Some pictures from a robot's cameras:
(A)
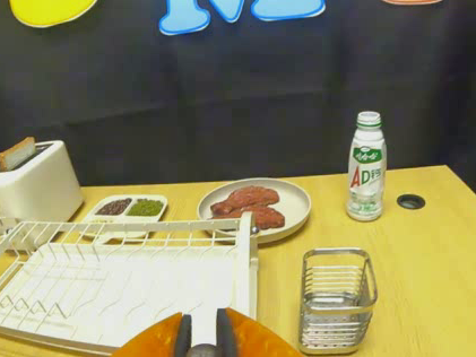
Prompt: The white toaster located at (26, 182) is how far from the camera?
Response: Roughly 54.0 cm.

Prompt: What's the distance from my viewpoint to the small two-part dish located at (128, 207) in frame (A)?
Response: It's roughly 67.6 cm from the lens.

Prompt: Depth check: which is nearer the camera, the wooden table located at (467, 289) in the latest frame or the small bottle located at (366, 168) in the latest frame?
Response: Going with the wooden table.

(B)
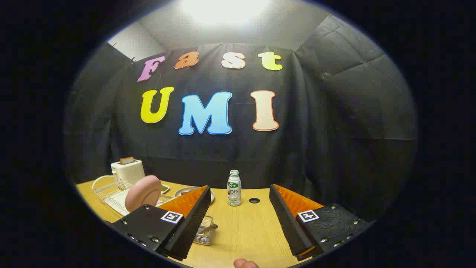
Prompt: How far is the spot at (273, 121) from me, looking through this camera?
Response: It's 66.9 cm away.

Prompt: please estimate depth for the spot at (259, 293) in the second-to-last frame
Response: I'd estimate 44.2 cm.

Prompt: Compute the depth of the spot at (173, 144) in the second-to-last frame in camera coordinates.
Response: Approximately 78.1 cm.

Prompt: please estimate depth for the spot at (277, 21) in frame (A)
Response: 64.8 cm from the camera.

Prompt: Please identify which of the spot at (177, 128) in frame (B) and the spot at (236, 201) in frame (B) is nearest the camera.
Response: The spot at (236, 201) in frame (B) is the nearer one.

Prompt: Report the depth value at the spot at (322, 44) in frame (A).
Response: I'd estimate 66.1 cm.

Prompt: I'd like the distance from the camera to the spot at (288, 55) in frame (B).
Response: Around 70.2 cm.

